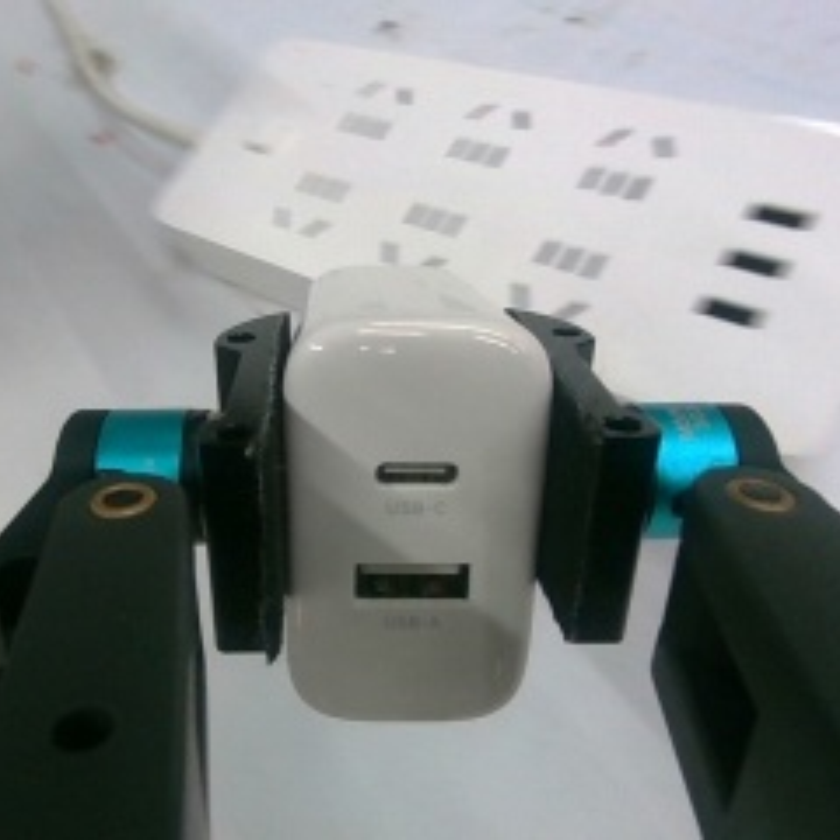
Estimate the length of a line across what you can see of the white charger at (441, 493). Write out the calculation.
True size ≈ 3.2 cm
Edges: (288, 493), (540, 493)
Size in the image = 540 - 288 = 252 px
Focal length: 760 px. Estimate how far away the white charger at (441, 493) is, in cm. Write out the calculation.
Distance = focal length × true size / size in the image = 760 × 3.2 / 252 = 9.7 cm
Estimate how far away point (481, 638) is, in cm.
10.1
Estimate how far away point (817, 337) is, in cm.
16.3
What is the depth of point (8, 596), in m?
0.077
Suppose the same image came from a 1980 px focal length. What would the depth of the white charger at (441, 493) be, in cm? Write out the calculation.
Distance = focal length × true size / size in the image = 1980 × 3.2 / 252 = 25.1 cm
